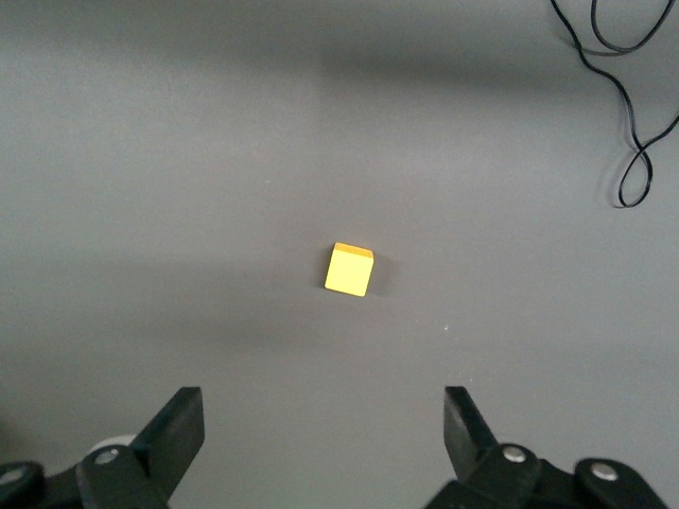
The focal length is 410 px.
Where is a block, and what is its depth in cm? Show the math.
Position in the image: (349, 269)
Edges: (329, 264), (370, 275)
Size in pixels = √((370 − 329)² + (275 − 264)²) = 42 px
True size ≈ 5.2 cm
Distance from the camera = focal length × true size / size in pixels = 410 × 5.2 / 42 = 50.8 cm
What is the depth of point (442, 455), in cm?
60.9
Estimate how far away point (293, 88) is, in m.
0.506
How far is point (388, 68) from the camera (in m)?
0.499
